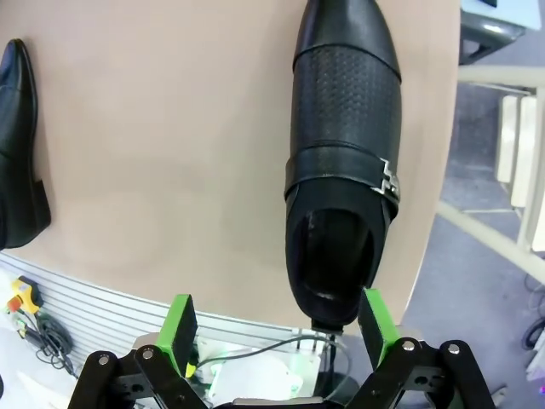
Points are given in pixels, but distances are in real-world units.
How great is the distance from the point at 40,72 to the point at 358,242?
408 mm

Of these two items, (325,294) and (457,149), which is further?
(457,149)

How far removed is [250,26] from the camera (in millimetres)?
234

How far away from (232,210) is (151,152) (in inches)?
4.05

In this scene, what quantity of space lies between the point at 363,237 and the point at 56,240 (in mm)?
417

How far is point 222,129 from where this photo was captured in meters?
0.276

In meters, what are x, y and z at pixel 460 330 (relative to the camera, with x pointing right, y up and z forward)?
(1.004, -0.642, 1.362)

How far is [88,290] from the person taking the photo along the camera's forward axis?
606 mm

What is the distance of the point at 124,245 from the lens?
1.156 ft

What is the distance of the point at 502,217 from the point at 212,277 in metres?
1.335

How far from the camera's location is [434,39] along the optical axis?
21.1cm

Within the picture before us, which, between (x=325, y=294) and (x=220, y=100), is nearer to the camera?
(x=325, y=294)

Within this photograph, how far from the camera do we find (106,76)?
10.72 inches

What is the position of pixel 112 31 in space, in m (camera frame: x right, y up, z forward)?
(-0.164, 0.183, 0.252)

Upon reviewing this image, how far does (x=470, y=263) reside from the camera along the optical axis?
3.998 feet

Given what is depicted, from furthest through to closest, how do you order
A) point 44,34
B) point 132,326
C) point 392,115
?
point 132,326
point 44,34
point 392,115

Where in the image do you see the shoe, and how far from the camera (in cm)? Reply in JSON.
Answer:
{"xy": [345, 128], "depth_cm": 19.3}

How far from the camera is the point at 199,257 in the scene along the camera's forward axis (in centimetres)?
33.6
